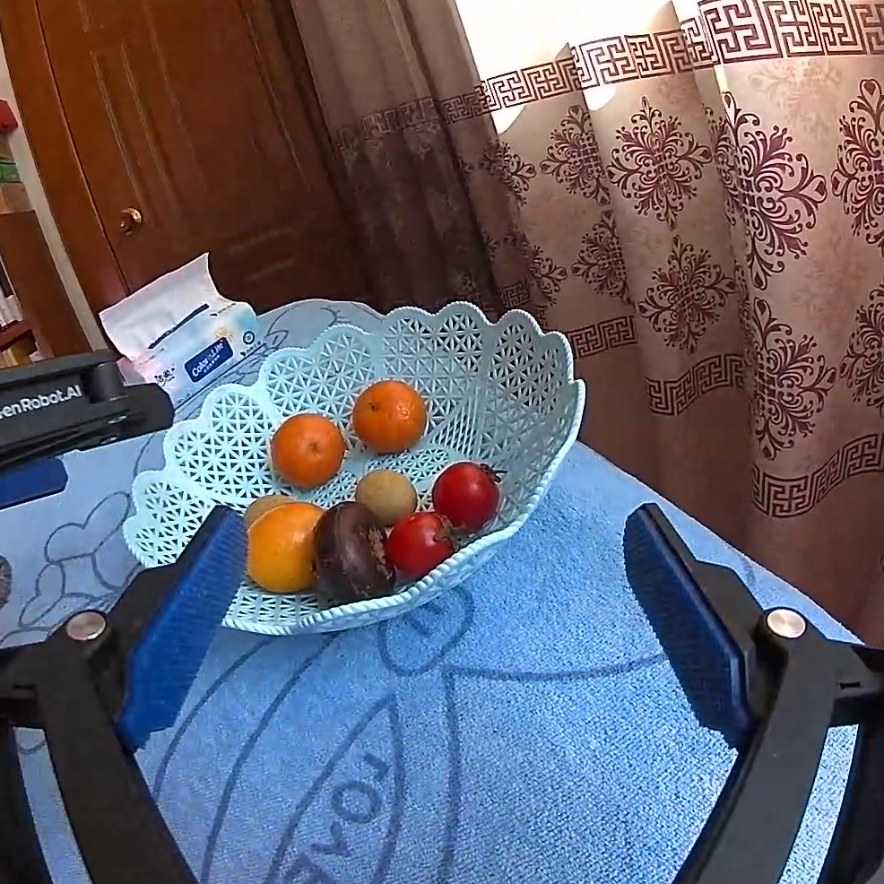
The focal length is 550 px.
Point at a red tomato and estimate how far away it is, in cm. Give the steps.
Pixel: (419, 541)
Endpoints: (392, 564), (447, 520)
Span in pixels = sqrt((447 - 392)^2 + (564 - 520)^2) = 70 px
Actual span: about 2.8 cm
Distance = focal length * actual span / span in pixels = 550 * 2.8 / 70 = 22.0 cm
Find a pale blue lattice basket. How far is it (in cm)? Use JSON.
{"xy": [498, 387], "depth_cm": 28.4}
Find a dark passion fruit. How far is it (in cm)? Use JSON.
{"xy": [354, 569], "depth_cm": 19.1}
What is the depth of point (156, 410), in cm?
18.6
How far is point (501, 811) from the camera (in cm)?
11.6
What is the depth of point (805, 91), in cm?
27.9
